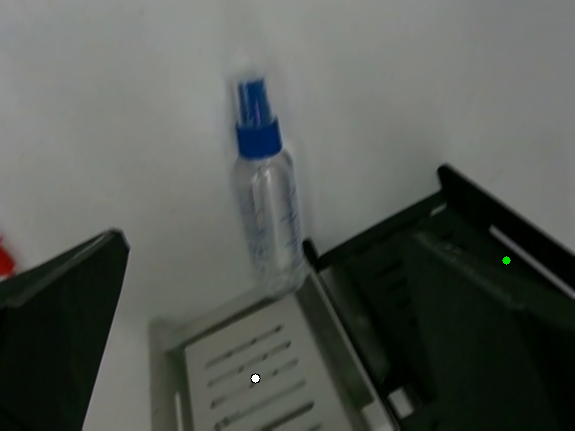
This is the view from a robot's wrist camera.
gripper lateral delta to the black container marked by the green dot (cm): 12.5 to the right
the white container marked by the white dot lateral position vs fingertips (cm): 0.3 to the left
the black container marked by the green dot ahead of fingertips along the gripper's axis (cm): 4.3
